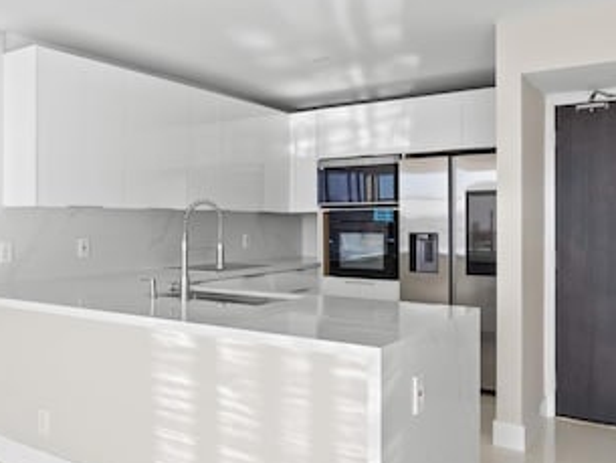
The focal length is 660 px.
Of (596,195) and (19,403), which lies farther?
(596,195)

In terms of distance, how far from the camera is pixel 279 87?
5370 mm

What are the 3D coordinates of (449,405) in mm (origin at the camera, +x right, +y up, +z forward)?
(502, -630, 2468)

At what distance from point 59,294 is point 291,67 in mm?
2422

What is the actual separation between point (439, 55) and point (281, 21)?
1.29 metres

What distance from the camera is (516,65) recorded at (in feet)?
12.2

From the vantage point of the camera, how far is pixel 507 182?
12.4 feet

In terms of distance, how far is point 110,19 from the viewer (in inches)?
137

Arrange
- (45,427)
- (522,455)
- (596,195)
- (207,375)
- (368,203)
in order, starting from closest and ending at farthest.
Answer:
1. (207,375)
2. (45,427)
3. (522,455)
4. (596,195)
5. (368,203)

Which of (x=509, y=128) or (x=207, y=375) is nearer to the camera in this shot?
(x=207, y=375)

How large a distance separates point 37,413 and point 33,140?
1.44m

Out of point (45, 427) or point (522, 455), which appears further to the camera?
point (522, 455)

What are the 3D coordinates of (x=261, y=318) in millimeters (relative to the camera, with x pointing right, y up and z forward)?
(-176, -317, 2400)

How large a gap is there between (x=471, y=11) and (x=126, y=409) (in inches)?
103

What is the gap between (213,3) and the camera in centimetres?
326

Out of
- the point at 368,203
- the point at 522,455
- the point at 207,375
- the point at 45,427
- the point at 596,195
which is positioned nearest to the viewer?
the point at 207,375

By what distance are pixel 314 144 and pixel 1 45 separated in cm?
270

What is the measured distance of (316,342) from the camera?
200cm

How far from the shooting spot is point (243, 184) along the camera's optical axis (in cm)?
514

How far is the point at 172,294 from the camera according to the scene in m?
3.10

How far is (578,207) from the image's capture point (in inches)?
175

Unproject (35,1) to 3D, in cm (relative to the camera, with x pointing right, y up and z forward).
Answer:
(-136, 115, 314)

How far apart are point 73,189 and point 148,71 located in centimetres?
144
